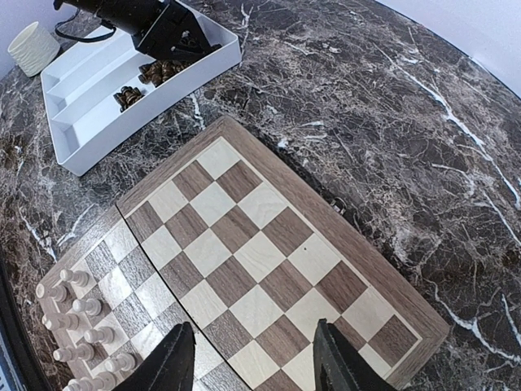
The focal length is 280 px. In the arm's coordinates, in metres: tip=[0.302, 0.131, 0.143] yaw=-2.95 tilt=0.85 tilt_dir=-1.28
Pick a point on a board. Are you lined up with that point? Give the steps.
Board: at (259, 260)
Spot straight below the gripper: (271, 322)
Gap right in the image ≈ -0.009 m
Gap up in the image ≈ 0.049 m
Image right, in the arm's axes = (cos(yaw), sin(yaw)) = (cos(-2.95), sin(-2.95)) = (-0.982, -0.190)
Image up, in the arm's axes = (-sin(yaw), cos(yaw)) = (0.190, -0.982)
Move = gap right · image right + gap up · image up = -0.009 · (-0.982, -0.190) + 0.049 · (0.190, -0.982) = (0.018, -0.046) m
Goal = tip + move = (0.302, 0.131) + (0.018, -0.046) = (0.320, 0.085) m
Distance to move = √(0.018² + (-0.046)²) = 0.049 m
Lined up (within 0.02 m)? 0.049 ≥ 0.02, so no
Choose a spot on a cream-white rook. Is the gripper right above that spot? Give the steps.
Cream-white rook: at (84, 352)
Spot straight below the gripper: (271, 322)
Gap right in the image ≈ -0.163 m
Gap up in the image ≈ -0.041 m
Image right, in the arm's axes = (cos(yaw), sin(yaw)) = (cos(-2.95), sin(-2.95)) = (-0.982, -0.190)
Image up, in the arm's axes = (-sin(yaw), cos(yaw)) = (0.190, -0.982)
Move = gap right · image right + gap up · image up = -0.163 · (-0.982, -0.190) + (-0.041) · (0.190, -0.982) = (0.152, 0.071) m
Goal = tip + move = (0.302, 0.131) + (0.152, 0.071) = (0.454, 0.202) m
Distance to move = √(0.152² + 0.071²) = 0.168 m
Lined up (within 0.02 m)? 0.168 ≥ 0.02, so no
